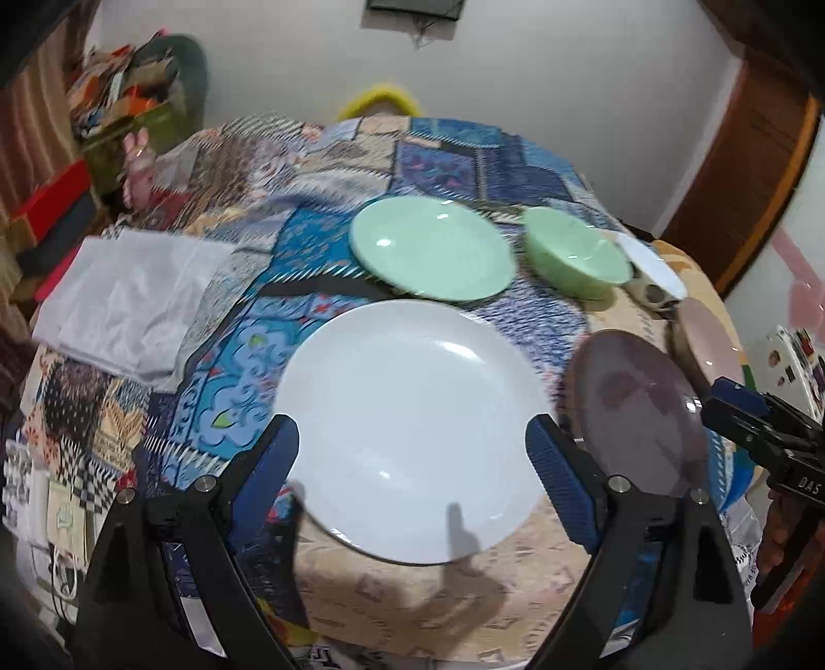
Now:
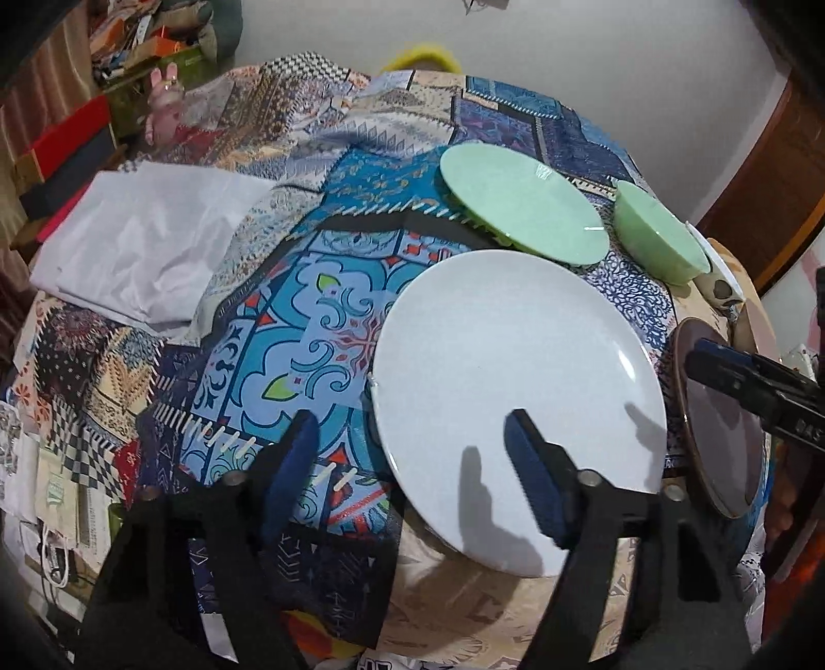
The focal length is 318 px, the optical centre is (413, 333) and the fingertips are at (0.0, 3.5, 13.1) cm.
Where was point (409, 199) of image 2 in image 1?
[324, 264]
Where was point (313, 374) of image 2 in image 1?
[244, 409]
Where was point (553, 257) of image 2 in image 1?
[445, 299]
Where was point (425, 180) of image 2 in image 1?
[343, 242]
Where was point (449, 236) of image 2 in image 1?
[354, 292]
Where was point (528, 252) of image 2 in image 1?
[420, 298]
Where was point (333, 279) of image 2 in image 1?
[262, 338]
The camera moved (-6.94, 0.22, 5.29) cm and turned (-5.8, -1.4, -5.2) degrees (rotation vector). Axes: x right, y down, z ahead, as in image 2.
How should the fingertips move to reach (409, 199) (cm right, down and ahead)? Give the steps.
Same point in image 1: (324, 264)
Lens distortion: small
With the camera's turn undone = (324, 264) rotated by (5.8, 1.4, 5.2) degrees = (338, 222)
Shift in x = 338 - 409 = -71 px
Pixels from centre = 338 - 413 = -75 px
Depth = (focal length × move right - pixels from centre × move ahead) / shift = (318 × (-6.94) - (-75) × 5.29) / (-71) = (-2206.92 - (-396.75)) / (-71) = -1810.17 / (-71) = 25.5 cm
Right of the camera ≈ -0.4 cm
Down from the camera ≈ -11.4 cm
From the fingertips = (right, down, depth) - fingertips = (-0.4, -11.4, 25.5) - (0.0, 3.5, 13.1) = (-0.4, -14.9, 12.4) cm
Between the fingers? no
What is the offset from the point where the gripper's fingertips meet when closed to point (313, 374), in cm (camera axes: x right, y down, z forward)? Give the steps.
Same point in image 1: (244, 409)
Lens distortion: too large to triangulate
Estimated depth ≈ 15.6 cm
Right of the camera ≈ -5.1 cm
Down from the camera ≈ 2.1 cm
From the fingertips = (right, down, depth) - fingertips = (-5.1, 2.1, 15.6) - (0.0, 3.5, 13.1) = (-5.1, -1.4, 2.5) cm
Between the fingers? no
